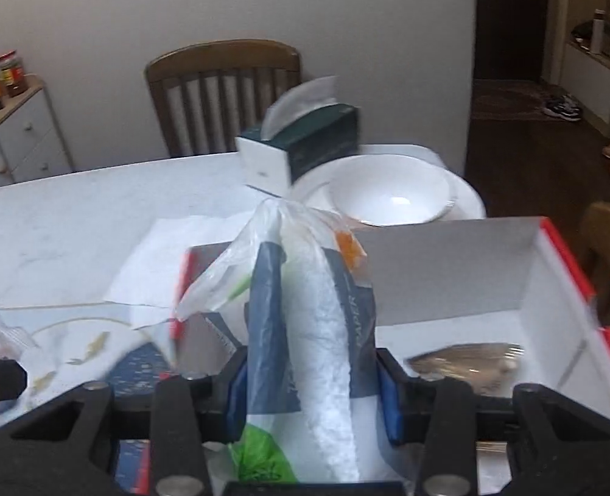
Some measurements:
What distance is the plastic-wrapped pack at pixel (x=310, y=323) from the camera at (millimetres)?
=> Roughly 106 millimetres.
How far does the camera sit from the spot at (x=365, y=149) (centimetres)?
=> Roughly 64.1 centimetres.
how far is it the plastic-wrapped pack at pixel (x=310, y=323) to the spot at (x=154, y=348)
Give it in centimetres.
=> Roughly 33.5 centimetres.
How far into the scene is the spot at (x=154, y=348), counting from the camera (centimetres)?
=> Roughly 40.1 centimetres.
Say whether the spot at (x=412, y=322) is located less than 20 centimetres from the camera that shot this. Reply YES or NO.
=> NO.
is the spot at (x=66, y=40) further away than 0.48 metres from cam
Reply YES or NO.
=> YES.
